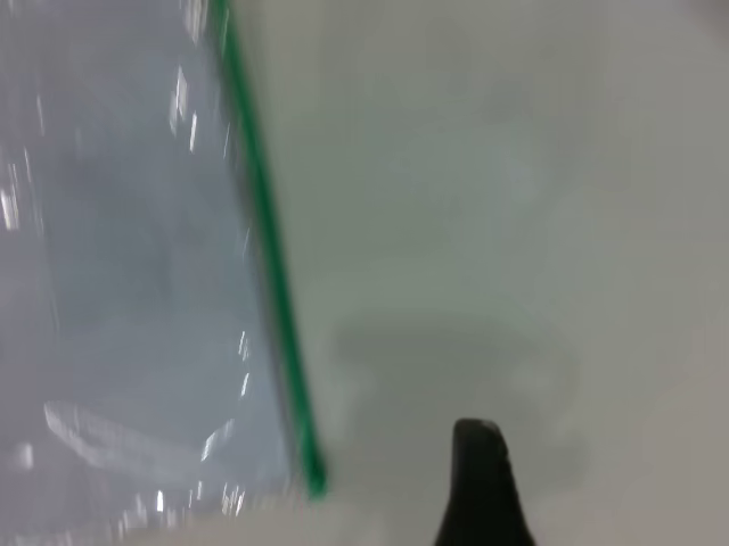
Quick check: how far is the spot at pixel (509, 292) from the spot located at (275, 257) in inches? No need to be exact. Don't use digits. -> six inches
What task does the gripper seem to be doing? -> It seems to be moving near a clear plastic bag or pouch, perhaps to take hold of it.
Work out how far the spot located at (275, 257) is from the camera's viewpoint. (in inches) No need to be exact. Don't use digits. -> sixteen inches
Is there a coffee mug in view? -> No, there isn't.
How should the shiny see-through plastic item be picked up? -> Pinch it gently by an edge.
